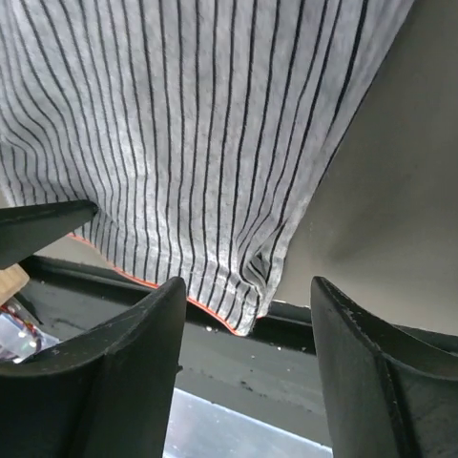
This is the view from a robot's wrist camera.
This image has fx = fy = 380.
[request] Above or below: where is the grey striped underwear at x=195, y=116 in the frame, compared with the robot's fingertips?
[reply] In the frame, the grey striped underwear at x=195, y=116 is above the robot's fingertips.
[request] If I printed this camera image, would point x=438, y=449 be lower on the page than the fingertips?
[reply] Yes.
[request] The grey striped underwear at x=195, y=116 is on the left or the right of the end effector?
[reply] Left for the grey striped underwear at x=195, y=116.
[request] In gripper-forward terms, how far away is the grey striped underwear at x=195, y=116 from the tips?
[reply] It's 0.033 m.
